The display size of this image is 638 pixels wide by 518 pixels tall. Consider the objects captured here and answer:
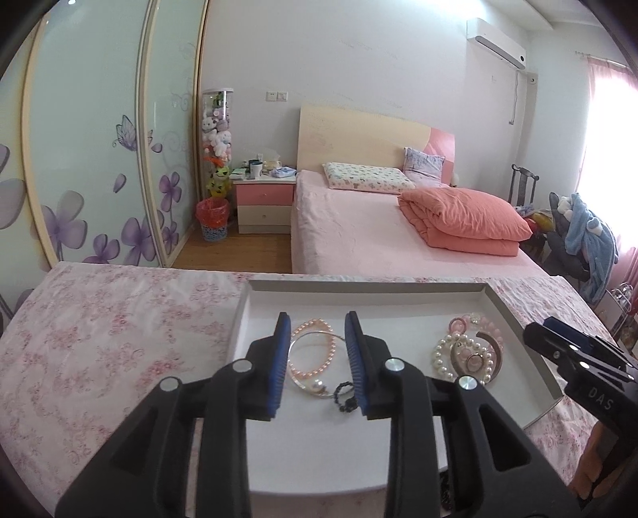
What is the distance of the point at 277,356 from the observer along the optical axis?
0.09m

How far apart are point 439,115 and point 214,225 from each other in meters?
2.23

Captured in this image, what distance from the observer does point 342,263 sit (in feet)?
3.01

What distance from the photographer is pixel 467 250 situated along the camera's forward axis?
41.82 inches

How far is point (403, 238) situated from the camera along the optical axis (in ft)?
3.74

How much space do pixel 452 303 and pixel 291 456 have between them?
0.869 ft

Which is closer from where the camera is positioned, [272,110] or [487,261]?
[487,261]

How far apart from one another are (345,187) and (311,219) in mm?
546

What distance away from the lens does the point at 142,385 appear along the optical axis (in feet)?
0.53

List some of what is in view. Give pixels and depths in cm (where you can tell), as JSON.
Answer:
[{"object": "pink pearl bead bracelet", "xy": [323, 351]}, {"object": "thin silver bangle", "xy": [314, 390]}, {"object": "shallow white rectangular tray", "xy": [371, 287], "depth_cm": 27.6}, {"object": "small black bead string", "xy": [343, 399]}]

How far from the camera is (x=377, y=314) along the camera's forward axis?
0.889 feet

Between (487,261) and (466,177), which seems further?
(466,177)

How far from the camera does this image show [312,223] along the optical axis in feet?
3.88

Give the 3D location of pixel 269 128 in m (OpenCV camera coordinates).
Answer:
(-0.404, -1.091, 1.805)

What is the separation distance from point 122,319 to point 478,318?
1.453 ft

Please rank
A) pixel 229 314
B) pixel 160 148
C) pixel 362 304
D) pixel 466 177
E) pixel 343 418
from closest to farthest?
1. pixel 343 418
2. pixel 229 314
3. pixel 362 304
4. pixel 160 148
5. pixel 466 177

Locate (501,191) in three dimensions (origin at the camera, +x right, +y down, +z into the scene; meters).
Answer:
(2.277, -0.856, 2.323)

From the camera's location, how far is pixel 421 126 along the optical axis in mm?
1837
